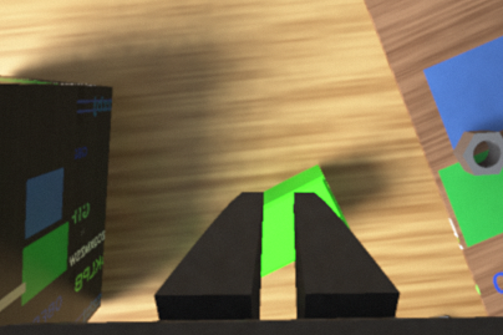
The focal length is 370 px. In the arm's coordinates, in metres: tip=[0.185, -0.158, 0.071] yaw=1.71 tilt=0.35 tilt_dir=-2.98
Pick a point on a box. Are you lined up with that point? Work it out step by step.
Box: at (37, 198)
Going straight down, the gripper lands at: (279, 158)
Gap right in the picture ≈ -0.082 m
Gap up in the picture ≈ -0.004 m
Picture right, in the arm's axes = (cos(yaw), sin(yaw)) = (cos(1.71), sin(1.71)) = (-0.139, 0.990)
Picture up, in the arm's axes = (-sin(yaw), cos(yaw)) = (-0.990, -0.139)
Move = gap right · picture right + gap up · picture up = -0.082 · (-0.139, 0.990) + (-0.004) · (-0.990, -0.139) = (0.015, -0.081) m
New position = tip + move = (0.185, -0.158) + (0.015, -0.081) = (0.200, -0.239) m
Distance to move = √(0.015² + (-0.081)²) = 0.082 m
Lined up (within 0.02 m)? 0.082 ≥ 0.02, so no
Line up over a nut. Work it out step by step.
Nut: at (492, 157)
Going straight down, the gripper lands at: (279, 158)
Gap right in the picture ≈ 0.099 m
Gap up in the picture ≈ 0.002 m
Picture right, in the arm's axes = (cos(yaw), sin(yaw)) = (cos(1.71), sin(1.71)) = (-0.139, 0.990)
Picture up, in the arm's axes = (-sin(yaw), cos(yaw)) = (-0.990, -0.139)
Move = gap right · picture right + gap up · picture up = 0.099 · (-0.139, 0.990) + 0.002 · (-0.990, -0.139) = (-0.016, 0.098) m
New position = tip + move = (0.185, -0.158) + (-0.016, 0.098) = (0.169, -0.060) m
Distance to move = √((-0.016)² + 0.098²) = 0.099 m
Lined up already (within 0.02 m)? 0.099 ≥ 0.02, so no
